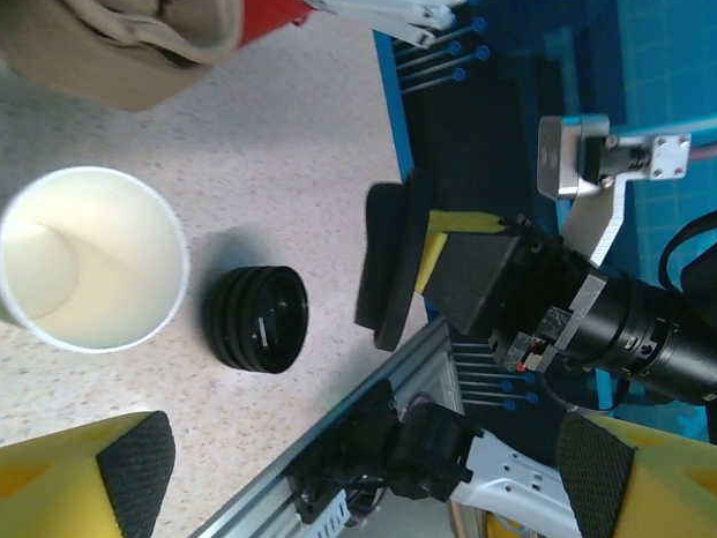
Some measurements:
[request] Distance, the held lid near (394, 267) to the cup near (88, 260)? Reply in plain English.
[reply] A string stretched from the held lid near (394, 267) to the cup near (88, 260) would measure 22.4 cm.
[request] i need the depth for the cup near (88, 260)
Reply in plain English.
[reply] In this image, the depth of the cup near (88, 260) is roughly 29.7 cm.
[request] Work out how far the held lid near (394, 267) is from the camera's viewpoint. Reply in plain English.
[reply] Along the camera's viewing axis, the held lid near (394, 267) is 18.8 cm out.
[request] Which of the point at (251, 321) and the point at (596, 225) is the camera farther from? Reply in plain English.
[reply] Comparing how far the point at (251, 321) and the point at (596, 225) are from the camera, the farther is the point at (251, 321).
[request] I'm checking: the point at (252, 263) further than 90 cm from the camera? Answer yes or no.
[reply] no
